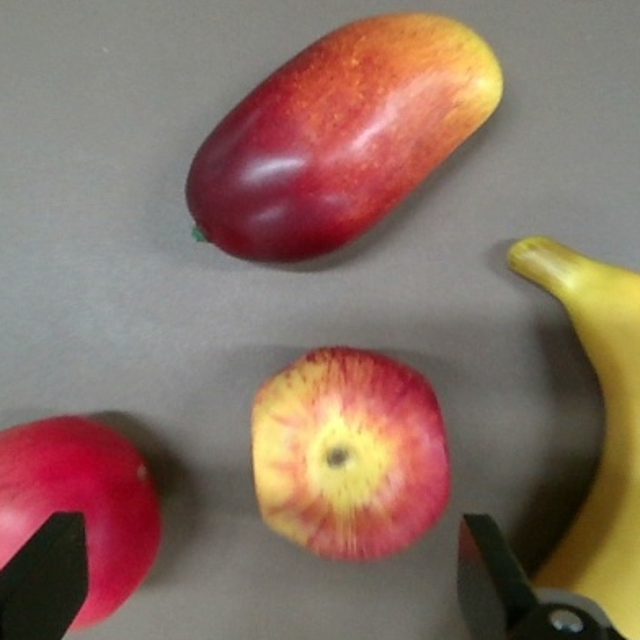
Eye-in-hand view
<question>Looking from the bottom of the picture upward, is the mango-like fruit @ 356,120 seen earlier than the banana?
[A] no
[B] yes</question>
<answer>A</answer>
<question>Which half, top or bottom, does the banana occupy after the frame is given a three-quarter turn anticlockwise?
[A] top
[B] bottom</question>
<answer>B</answer>
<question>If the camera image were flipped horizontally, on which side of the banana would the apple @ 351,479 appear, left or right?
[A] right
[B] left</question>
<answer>A</answer>
